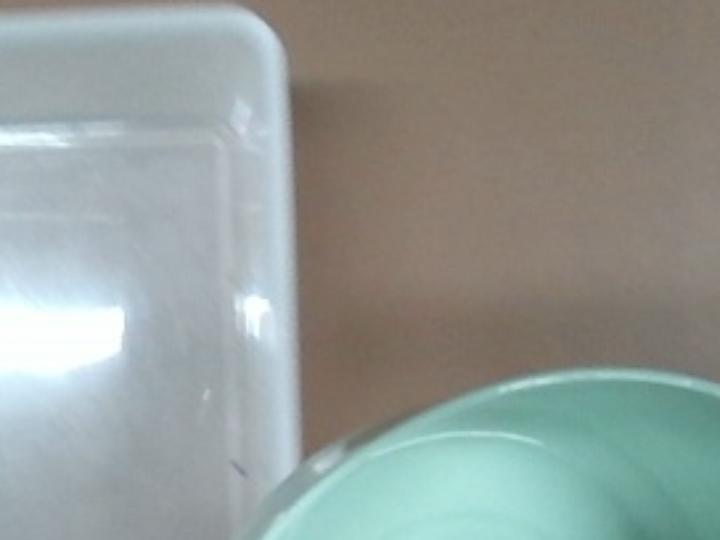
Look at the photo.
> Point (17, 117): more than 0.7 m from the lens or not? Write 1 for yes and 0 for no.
0
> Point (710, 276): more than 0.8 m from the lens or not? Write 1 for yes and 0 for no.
0
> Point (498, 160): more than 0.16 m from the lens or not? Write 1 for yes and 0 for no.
1
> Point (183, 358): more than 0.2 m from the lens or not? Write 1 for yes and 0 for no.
1
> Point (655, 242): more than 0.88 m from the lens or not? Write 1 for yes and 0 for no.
0
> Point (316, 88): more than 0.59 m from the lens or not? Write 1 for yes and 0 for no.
0
